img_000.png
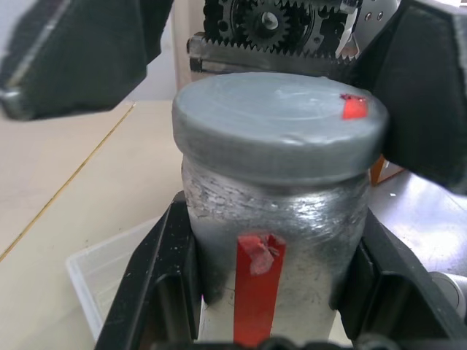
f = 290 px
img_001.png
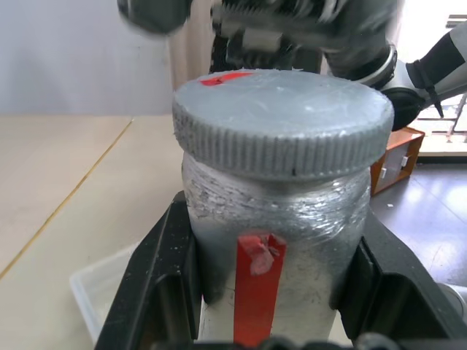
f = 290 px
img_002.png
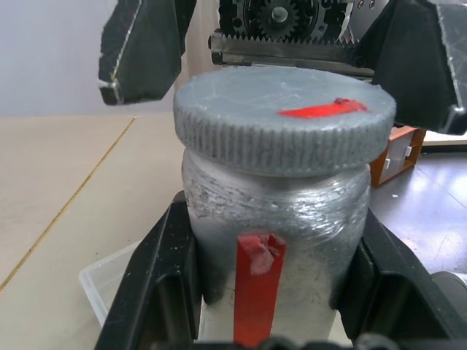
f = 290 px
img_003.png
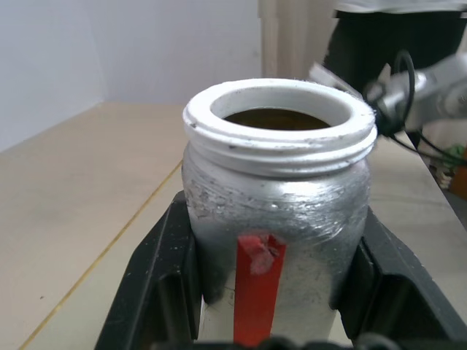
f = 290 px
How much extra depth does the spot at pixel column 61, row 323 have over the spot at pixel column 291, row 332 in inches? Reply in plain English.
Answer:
The distance from the camera to the spot at pixel column 61, row 323 exceeds that to the spot at pixel column 291, row 332 by 6.7 inches.
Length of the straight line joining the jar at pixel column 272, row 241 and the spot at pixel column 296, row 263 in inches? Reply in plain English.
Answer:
Taking depth into account, the jar at pixel column 272, row 241 and the spot at pixel column 296, row 263 are 0.3 inches apart.
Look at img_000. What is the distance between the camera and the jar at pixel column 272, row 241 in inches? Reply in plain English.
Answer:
The jar at pixel column 272, row 241 sits 2.3 inches from the camera.
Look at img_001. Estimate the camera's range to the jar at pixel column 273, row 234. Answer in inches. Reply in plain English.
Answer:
From the lens, the jar at pixel column 273, row 234 is about 2.3 inches away.
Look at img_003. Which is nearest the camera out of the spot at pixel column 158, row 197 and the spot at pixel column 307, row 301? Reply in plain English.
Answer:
Depth-wise, of the spot at pixel column 158, row 197 and the spot at pixel column 307, row 301, the nearer is the spot at pixel column 307, row 301.
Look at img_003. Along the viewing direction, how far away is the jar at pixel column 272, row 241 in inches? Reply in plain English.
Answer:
Along the camera's viewing axis, the jar at pixel column 272, row 241 is 2.2 inches out.
